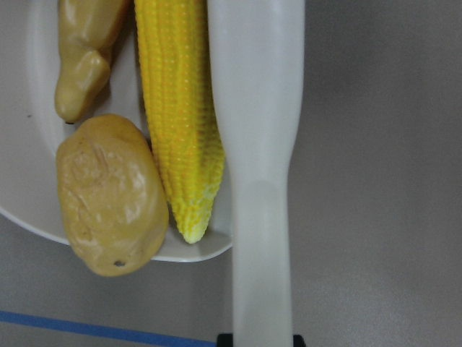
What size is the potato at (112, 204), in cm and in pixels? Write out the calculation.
Physical size ≈ 8.7 cm
Opposite edges: (88, 119), (131, 271)
Apparent size = sqrt((131 - 88)^2 + (271 - 119)^2) = 158 px
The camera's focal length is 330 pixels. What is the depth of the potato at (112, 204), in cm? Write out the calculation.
Distance = focal length * physical size / apparent size = 330 * 8.7 / 158 = 18.2 cm
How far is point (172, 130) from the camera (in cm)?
17.7
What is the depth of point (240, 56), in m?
0.124
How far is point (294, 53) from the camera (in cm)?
12.6
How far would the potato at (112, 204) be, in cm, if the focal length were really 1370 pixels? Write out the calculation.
Distance = focal length * physical size / apparent size = 1370 * 8.7 / 158 = 75.4 cm
